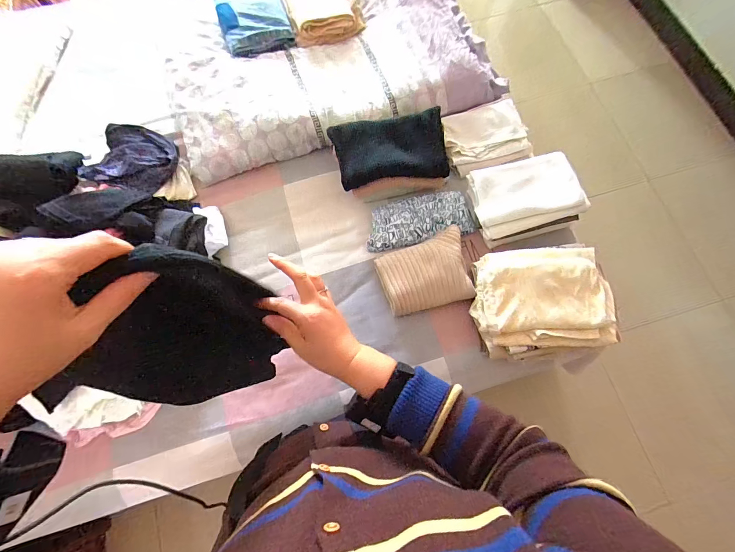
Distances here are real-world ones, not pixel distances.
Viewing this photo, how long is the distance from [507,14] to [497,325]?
2.296m

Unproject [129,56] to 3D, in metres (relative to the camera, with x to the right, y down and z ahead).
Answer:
(-0.762, -0.705, 1.093)

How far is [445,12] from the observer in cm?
104.7

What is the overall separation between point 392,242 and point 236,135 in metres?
0.525

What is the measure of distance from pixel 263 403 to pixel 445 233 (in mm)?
632

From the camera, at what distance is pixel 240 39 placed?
987 millimetres

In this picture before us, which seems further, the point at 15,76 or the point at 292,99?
the point at 15,76

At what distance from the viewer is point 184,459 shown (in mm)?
806

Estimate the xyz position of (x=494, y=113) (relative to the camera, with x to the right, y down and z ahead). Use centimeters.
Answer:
(35.8, -45.7, 95.7)

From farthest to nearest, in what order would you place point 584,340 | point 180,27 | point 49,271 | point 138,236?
point 180,27 > point 138,236 > point 584,340 > point 49,271

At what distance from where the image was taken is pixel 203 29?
1.054 m

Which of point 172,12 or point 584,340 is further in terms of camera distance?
point 172,12

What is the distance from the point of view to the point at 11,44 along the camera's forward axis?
1.125 meters

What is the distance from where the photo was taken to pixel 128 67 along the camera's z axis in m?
1.088

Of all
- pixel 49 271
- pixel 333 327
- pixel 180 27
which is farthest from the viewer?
pixel 180 27

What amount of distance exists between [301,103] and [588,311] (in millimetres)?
905

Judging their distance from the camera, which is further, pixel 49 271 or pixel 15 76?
pixel 15 76

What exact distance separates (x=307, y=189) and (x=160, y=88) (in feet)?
1.912

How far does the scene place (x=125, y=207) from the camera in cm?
84.8

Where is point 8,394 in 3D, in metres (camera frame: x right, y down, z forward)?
(-0.203, 0.067, 0.192)

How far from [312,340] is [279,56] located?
3.195 ft

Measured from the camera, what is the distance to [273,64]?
1.001 m

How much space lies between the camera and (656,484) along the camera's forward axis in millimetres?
1218
